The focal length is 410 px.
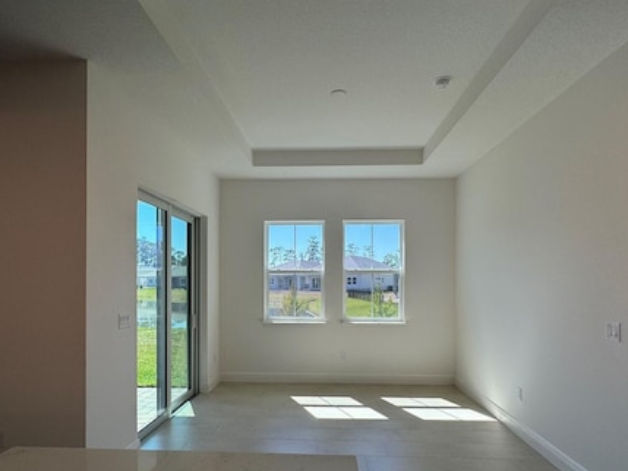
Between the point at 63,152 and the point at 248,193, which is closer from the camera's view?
the point at 63,152

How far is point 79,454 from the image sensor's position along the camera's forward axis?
120 centimetres

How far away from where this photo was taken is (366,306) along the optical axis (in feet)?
18.8

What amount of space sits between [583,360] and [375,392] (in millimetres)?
2798

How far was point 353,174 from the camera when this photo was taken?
220 inches

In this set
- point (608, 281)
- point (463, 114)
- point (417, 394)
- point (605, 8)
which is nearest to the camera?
point (605, 8)

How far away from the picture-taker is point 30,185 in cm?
266

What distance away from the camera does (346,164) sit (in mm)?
5186

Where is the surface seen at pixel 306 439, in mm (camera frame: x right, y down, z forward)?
(-66, 1826, 3494)

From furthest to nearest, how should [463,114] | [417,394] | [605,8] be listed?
[417,394], [463,114], [605,8]

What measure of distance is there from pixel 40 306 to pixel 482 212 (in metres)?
4.29

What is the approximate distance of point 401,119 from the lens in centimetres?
425

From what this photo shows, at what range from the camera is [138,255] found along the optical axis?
356 centimetres

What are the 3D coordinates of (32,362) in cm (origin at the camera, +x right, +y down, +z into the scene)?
(-179, 81, 253)

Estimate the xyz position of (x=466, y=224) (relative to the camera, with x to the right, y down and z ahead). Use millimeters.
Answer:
(1918, -110, 5283)

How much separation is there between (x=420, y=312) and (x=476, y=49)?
357cm

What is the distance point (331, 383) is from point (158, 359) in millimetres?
2454

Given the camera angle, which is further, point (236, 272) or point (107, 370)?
point (236, 272)

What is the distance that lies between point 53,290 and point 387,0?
8.69 ft

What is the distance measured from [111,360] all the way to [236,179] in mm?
3474

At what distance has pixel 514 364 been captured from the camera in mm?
3782

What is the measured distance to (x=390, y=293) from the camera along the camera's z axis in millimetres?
5777

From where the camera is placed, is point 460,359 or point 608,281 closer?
point 608,281
